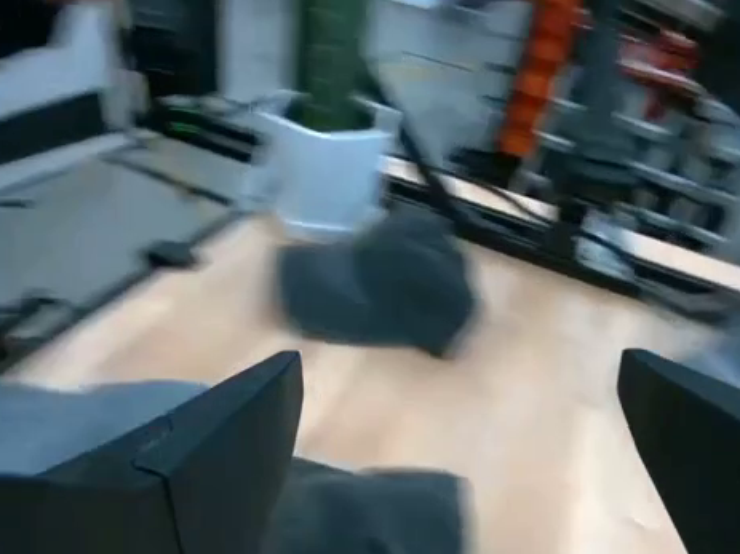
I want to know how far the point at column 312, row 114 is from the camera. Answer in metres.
Roughly 0.556 metres from the viewpoint.
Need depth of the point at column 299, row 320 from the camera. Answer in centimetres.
It's roughly 49.3 centimetres from the lens.
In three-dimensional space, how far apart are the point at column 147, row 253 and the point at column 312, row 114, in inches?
9.0 inches or so.
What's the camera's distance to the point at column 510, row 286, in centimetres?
I'd estimate 60.5 centimetres.
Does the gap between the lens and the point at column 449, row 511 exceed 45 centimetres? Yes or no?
no
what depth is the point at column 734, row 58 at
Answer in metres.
Around 0.273 metres.
